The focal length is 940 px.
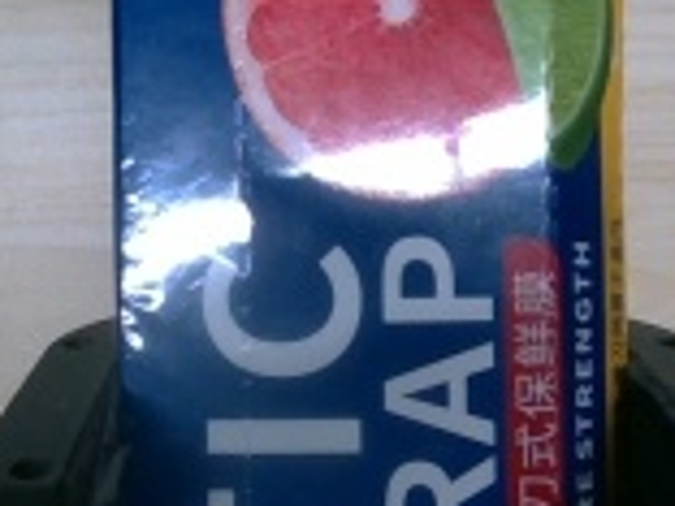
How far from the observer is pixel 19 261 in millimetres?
224

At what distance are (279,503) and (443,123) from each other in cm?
3.2

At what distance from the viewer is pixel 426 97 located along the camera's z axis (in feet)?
0.245

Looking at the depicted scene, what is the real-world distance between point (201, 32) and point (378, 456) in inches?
1.39

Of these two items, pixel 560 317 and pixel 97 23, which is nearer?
pixel 560 317

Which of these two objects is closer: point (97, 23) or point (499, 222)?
point (499, 222)

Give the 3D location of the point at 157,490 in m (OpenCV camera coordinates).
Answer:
(-0.014, 0.018, 0.071)

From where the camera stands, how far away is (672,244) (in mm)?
254

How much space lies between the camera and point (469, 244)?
2.91 inches

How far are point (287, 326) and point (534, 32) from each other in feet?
0.098

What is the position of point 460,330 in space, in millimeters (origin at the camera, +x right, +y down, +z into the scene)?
(9, 6, 73)

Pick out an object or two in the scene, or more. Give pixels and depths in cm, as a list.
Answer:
- plastic wrap box [365, 374]: 7.2 cm

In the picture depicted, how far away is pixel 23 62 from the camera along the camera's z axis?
0.227 meters

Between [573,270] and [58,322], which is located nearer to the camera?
[573,270]

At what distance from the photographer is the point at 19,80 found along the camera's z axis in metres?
0.227

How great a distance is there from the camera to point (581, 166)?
0.248 ft

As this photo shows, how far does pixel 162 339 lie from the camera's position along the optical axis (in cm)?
7.1
